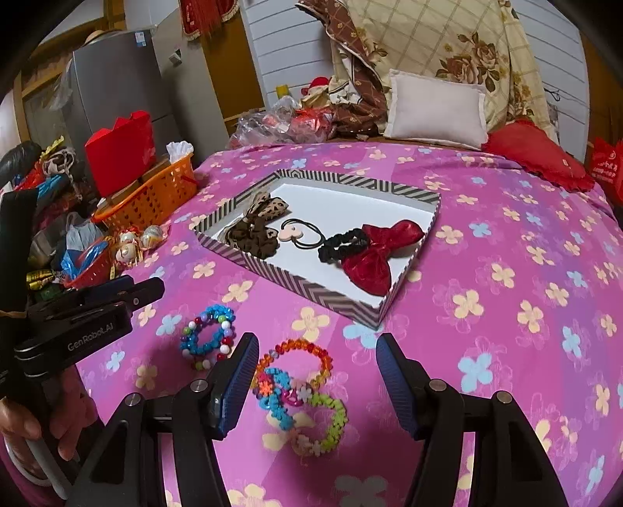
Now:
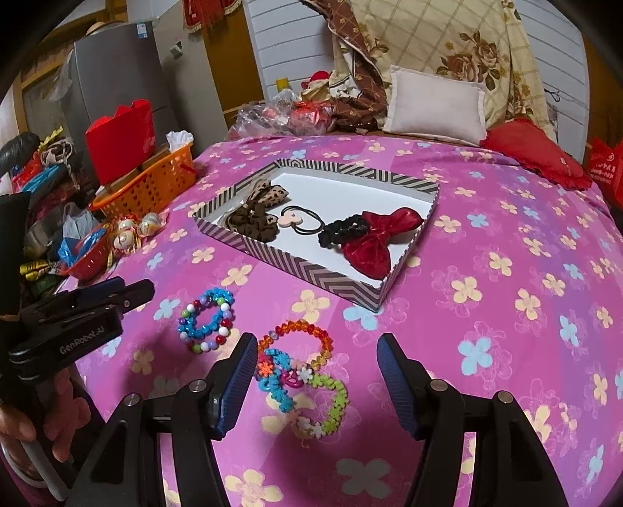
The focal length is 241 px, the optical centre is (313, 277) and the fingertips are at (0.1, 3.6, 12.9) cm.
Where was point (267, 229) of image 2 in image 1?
[267, 244]
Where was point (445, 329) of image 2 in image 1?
[446, 346]
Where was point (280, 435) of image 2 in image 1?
[280, 452]
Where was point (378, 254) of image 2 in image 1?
[378, 270]
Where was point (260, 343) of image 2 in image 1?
[260, 360]
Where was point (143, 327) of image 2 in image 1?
[146, 342]
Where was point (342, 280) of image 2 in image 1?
[341, 299]
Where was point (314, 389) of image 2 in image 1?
[313, 407]
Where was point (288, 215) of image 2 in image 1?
[288, 229]
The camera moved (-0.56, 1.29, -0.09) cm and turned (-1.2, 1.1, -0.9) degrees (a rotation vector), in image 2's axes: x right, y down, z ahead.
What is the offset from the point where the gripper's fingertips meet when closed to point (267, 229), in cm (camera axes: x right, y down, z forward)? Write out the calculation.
Match in image 1: (267, 244)
Lens distortion: small
With the camera's turn undone = (267, 244) rotated by (1.2, -1.1, 0.9) degrees = (263, 238)
Shift in y = 238 - 229 = 9 px, too small to triangulate
Estimated depth ~ 32.3 cm
Right of the camera ~ -6.4 cm
Down from the camera ~ -6.6 cm
From the fingertips = (right, down, depth) - fingertips = (-6.4, -6.6, 32.3) - (0.1, 3.6, 12.9) = (-6.5, -10.2, 19.4) cm
Is that point where the fingertips would close? no
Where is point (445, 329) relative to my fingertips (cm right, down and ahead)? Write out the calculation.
Match in image 1: (446, 346)
Lens distortion: too large to triangulate
Estimated depth ~ 19.6 cm
Right of the camera ~ 12.3 cm
Down from the camera ~ 4.9 cm
From the fingertips = (right, down, depth) - fingertips = (12.3, 4.9, 19.6) - (0.1, 3.6, 12.9) = (12.2, 1.3, 6.7) cm
Is that point where the fingertips would close? no
